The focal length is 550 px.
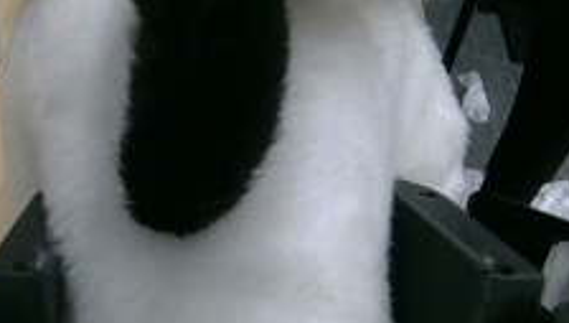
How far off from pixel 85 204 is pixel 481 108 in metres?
1.244

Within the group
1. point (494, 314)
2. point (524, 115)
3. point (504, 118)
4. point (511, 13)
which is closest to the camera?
point (494, 314)

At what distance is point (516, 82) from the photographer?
4.292 feet

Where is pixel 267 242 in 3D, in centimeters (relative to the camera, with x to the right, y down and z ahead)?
(-0.3, 1.2, 8.0)

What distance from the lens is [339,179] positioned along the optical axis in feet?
0.280

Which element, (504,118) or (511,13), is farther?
(511,13)

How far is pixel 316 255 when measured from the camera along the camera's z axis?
0.265ft

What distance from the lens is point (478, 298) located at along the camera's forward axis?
0.075 meters

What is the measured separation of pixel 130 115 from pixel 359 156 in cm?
3.5

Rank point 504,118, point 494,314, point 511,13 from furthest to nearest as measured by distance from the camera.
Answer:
point 511,13 → point 504,118 → point 494,314

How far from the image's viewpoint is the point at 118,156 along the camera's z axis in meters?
0.081

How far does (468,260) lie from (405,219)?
0.054 ft

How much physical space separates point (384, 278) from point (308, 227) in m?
0.017

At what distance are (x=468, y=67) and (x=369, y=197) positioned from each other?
1.303 meters

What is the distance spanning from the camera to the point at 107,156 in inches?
3.21

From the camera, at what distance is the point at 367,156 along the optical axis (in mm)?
89

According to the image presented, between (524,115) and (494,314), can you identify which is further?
(524,115)

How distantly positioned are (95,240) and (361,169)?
1.65 inches

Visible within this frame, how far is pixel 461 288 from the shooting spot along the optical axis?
0.079 metres

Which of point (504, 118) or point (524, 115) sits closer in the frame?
point (524, 115)

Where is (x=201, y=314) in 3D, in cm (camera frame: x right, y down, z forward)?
(-1.2, 2.1, 7.6)

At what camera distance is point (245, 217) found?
3.16 inches

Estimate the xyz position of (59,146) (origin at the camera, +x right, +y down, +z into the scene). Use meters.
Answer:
(-0.036, -0.003, 0.083)
